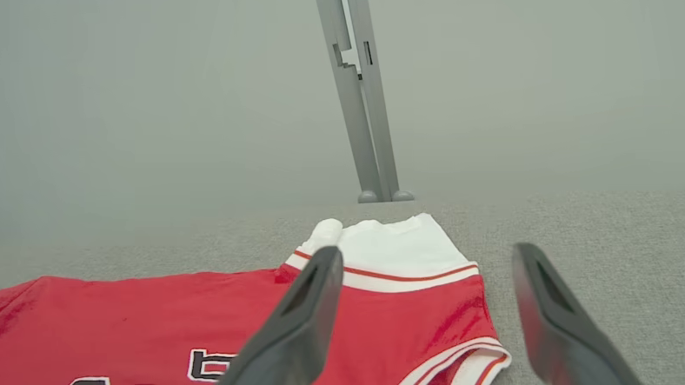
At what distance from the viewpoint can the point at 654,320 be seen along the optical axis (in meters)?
0.241

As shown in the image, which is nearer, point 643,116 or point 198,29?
point 643,116

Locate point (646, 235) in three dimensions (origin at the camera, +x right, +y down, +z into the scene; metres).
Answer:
(0.256, 0.035, 0.322)

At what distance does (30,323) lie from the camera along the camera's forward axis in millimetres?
398

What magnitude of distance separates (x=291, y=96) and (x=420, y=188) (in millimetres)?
279

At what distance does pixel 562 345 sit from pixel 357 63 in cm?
69.1

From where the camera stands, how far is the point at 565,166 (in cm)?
68.3

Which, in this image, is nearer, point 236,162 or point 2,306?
point 2,306

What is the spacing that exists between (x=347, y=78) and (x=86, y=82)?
50.4cm

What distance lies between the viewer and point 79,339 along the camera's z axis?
36.3 cm

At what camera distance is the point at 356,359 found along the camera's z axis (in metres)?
0.269

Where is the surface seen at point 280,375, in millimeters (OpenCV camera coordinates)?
(-11, 32, 75)

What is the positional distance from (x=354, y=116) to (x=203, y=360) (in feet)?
1.760

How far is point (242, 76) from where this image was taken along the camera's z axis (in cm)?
79.2

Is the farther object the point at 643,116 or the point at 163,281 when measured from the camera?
the point at 643,116

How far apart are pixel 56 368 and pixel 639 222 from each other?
484mm

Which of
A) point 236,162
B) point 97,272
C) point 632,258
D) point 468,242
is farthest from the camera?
point 236,162

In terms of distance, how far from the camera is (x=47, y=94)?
0.924 meters

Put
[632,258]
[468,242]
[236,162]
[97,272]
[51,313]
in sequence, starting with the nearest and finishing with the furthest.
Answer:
[632,258] → [468,242] → [51,313] → [97,272] → [236,162]

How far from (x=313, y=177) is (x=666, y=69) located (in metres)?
0.617

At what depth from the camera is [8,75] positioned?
3.042 ft

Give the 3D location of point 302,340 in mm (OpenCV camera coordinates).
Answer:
(-7, 29, 83)

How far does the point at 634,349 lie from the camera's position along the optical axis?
0.742 ft
